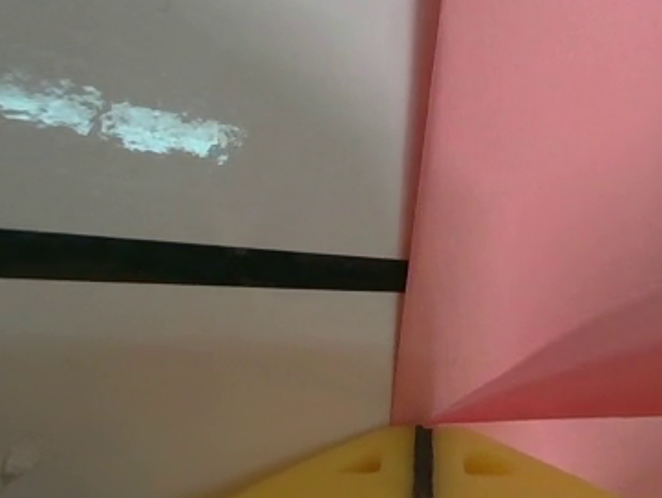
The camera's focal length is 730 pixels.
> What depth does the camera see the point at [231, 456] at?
The camera is separated from the point at [231, 456] by 7.9 cm.
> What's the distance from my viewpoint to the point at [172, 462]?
From where the picture was taken, the point at [172, 462] is about 7.5 cm away.
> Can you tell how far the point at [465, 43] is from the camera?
The scene depth at the point at [465, 43] is 8.1 cm.
